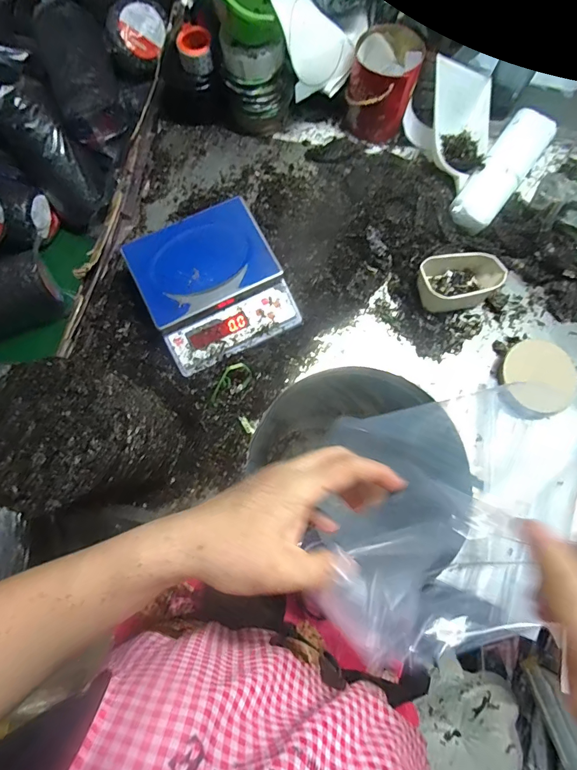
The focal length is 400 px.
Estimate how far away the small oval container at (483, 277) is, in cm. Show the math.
Edges: (416, 287), (507, 274)
True span: about 20.4 cm
Span in the image = sqrt((507 - 416)^2 + (287 - 274)^2) = 92 px
Depth = focal length * true span / span in the image = 400 * 20.4 / 92 = 88.7 cm
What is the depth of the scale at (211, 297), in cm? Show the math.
Edges: (183, 219), (244, 350)
True span: about 30.5 cm
Span in the image = sqrt((244 - 183)^2 + (350 - 219)^2) = 145 px
Depth = focal length * true span / span in the image = 400 * 30.5 / 145 = 84.1 cm
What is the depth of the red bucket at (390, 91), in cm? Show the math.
Edges: (399, 23), (363, 141)
True span: about 28.5 cm
Span in the image = sqrt((399 - 363)^2 + (141 - 23)^2) = 123 px
Depth = focal length * true span / span in the image = 400 * 28.5 / 123 = 92.7 cm
